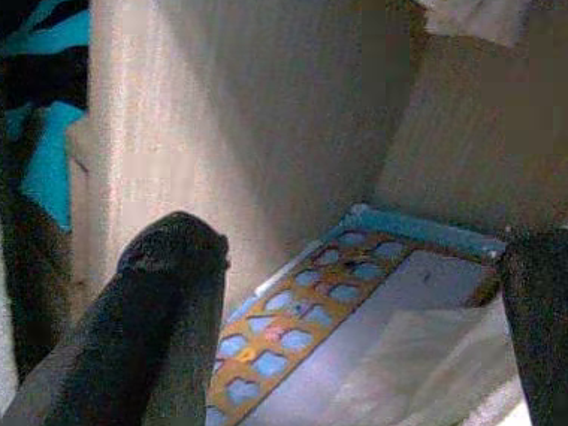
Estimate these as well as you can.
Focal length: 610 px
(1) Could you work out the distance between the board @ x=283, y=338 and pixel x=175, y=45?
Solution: Going straight from the board @ x=283, y=338 to pixel x=175, y=45 covers 293 mm.
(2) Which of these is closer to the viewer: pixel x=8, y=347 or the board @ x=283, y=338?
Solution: Of the board @ x=283, y=338 and pixel x=8, y=347, the one nearer the lens is pixel x=8, y=347.
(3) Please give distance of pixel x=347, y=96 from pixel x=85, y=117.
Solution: The real-world distance between pixel x=347, y=96 and pixel x=85, y=117 is approximately 233 mm.
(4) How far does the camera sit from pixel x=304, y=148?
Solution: Pixel x=304, y=148 has a depth from the camera of 550 mm.
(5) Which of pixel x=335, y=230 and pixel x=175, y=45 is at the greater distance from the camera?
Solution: Given pixel x=335, y=230 and pixel x=175, y=45, the farther one from the lens is pixel x=335, y=230.
